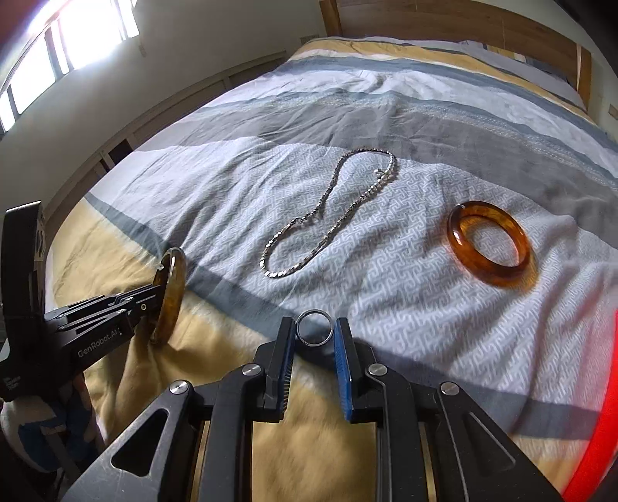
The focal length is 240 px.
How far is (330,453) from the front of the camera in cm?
9.0

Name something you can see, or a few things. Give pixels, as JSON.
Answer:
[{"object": "silver chain necklace", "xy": [331, 216]}, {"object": "small silver ring", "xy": [314, 328]}]

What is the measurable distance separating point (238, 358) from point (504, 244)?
203mm

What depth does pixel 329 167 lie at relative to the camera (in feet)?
0.734

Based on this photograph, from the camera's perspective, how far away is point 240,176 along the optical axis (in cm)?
24.1

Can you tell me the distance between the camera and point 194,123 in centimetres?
49.0

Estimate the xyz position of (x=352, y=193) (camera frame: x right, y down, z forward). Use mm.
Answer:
(31, -58, 192)

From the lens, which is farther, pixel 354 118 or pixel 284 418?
pixel 354 118

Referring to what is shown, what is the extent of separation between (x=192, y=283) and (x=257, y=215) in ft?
0.260

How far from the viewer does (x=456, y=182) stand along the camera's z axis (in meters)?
0.179

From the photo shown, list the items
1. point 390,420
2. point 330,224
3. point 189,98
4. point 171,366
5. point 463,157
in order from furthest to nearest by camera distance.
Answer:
1. point 189,98
2. point 463,157
3. point 330,224
4. point 171,366
5. point 390,420

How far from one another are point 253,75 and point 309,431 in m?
1.986

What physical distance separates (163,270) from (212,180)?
144 mm

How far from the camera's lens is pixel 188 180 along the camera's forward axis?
0.270 meters

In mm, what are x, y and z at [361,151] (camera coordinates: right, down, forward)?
(50, -120, 232)

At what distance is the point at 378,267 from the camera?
5.78 inches

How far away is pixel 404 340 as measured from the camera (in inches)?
4.60

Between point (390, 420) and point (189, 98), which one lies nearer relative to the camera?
point (390, 420)
